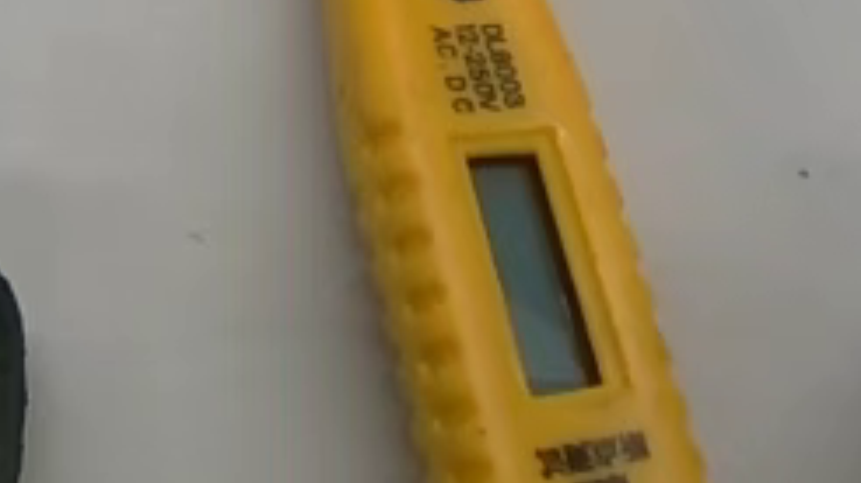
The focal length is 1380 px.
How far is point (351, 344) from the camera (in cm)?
9.7
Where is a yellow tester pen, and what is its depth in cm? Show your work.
Position in the image: (502, 250)
Edges: (370, 245), (608, 172)
Size in pixels = sqrt((608 - 370)^2 + (245 - 172)^2) = 249 px
Real size ≈ 1.7 cm
Depth = focal length * real size / size in pixels = 1380 * 1.7 / 249 = 9.4 cm
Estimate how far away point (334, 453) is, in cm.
9.5
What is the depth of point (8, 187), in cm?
9.8
